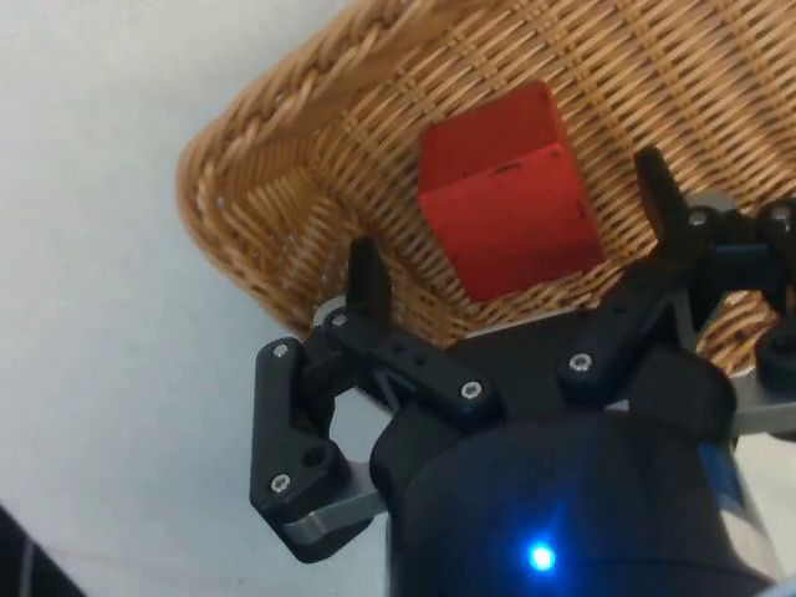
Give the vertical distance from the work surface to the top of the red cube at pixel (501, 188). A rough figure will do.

Its top is 68 mm up.

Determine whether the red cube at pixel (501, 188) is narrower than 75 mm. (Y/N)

Y

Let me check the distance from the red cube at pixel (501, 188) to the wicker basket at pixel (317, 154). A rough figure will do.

Around 87 mm.

